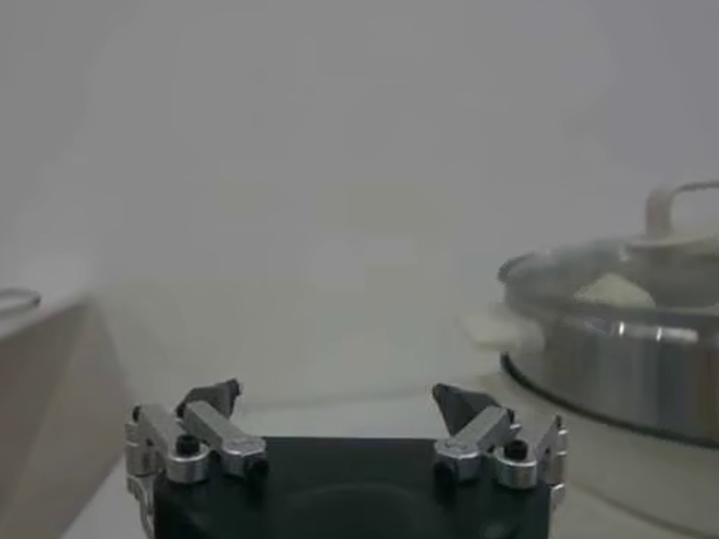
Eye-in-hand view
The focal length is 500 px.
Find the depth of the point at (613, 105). It's about 675 millimeters away.
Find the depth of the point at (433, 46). It's about 665 millimeters away.
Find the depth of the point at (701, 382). It's about 268 millimeters away.
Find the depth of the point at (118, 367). It's about 708 millimeters away.
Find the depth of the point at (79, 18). It's about 636 millimeters away.
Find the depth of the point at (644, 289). It's about 443 millimeters away.
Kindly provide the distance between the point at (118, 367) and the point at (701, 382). Somewhere around 695 millimeters.
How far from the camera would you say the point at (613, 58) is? 665 millimeters.
